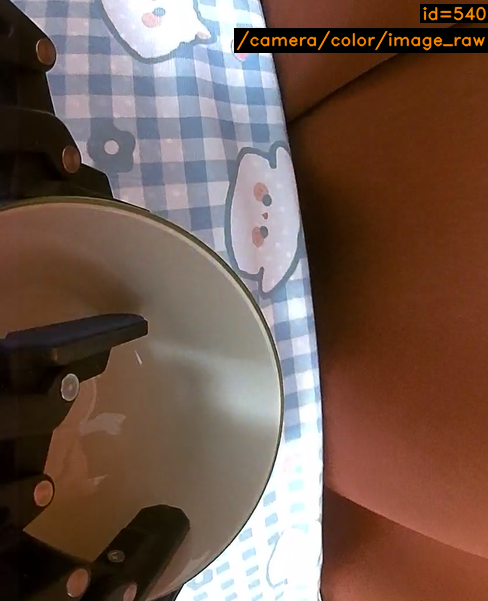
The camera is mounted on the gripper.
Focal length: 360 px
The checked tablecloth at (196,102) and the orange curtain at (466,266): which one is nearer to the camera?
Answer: orange curtain
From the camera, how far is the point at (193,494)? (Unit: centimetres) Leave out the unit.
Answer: 11.7
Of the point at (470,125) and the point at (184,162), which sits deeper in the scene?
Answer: point at (184,162)
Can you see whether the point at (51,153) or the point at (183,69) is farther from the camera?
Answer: point at (183,69)
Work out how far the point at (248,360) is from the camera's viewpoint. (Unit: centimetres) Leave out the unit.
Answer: 11.7
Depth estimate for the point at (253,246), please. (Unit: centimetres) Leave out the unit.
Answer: 24.6
